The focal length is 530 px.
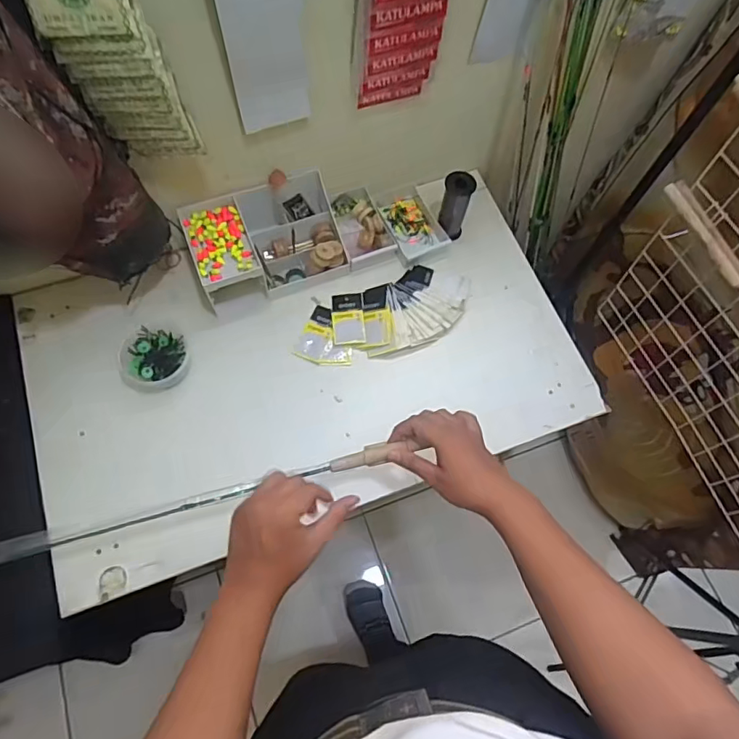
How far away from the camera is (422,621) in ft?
4.24

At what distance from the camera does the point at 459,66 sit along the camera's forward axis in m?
0.77

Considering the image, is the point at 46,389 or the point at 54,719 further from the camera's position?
the point at 54,719

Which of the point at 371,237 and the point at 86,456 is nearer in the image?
the point at 86,456

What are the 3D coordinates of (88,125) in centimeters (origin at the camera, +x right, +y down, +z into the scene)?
(-28.8, -25.0, 54.3)

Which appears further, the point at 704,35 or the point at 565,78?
the point at 704,35

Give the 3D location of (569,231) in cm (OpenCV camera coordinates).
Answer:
(48.6, -33.5, 128.5)

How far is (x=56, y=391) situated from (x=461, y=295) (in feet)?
2.08

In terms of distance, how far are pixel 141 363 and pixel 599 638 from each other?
2.150 feet

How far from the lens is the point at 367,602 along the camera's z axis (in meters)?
1.29

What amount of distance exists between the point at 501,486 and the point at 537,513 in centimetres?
4.4

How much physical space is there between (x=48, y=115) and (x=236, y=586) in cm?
48.2

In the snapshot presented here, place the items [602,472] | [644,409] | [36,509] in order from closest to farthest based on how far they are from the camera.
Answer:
[36,509], [644,409], [602,472]

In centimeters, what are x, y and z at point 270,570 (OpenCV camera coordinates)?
(-9.5, 19.3, 50.6)

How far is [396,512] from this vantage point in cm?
135.1

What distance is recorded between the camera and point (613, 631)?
1.374 ft

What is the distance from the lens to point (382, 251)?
0.88 m

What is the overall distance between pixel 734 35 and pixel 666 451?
753 mm

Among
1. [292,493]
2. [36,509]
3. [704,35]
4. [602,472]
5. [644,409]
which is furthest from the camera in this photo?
[602,472]

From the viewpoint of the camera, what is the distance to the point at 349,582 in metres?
1.30

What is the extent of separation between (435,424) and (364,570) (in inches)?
33.04

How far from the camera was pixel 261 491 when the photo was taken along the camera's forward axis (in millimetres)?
539

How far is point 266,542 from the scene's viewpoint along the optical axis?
0.51 m
